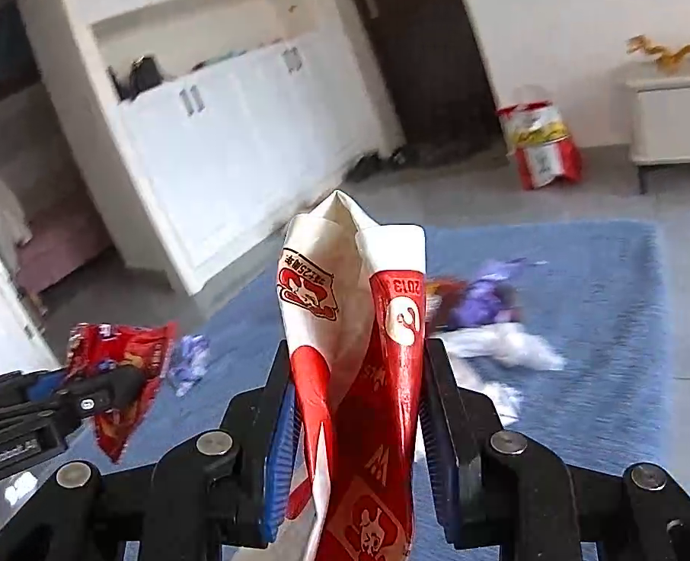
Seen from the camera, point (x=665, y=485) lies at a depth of 0.06m.
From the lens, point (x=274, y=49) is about 2.35m away.
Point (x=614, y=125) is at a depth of 1.55m.
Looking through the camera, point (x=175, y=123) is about 1.98m away.
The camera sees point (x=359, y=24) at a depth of 2.61m.
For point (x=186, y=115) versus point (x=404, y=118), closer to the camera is point (x=186, y=115).
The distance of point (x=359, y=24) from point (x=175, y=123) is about 1.39m.
